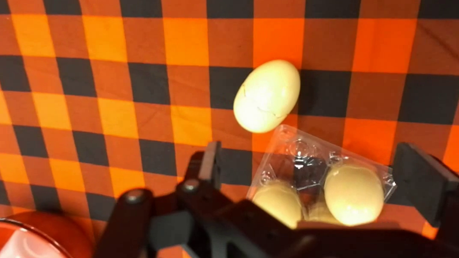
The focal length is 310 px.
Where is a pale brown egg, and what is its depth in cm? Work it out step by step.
Pixel: (266, 96)
Opposite edges: (244, 128), (290, 63)
Size in pixels = sqrt((290 - 244)^2 + (128 - 63)^2) = 80 px
Real size ≈ 6.2 cm
Depth = focal length * real size / size in pixels = 310 * 6.2 / 80 = 24.0 cm
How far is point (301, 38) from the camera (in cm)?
25.6
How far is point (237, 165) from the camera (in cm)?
31.4
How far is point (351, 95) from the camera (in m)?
0.263
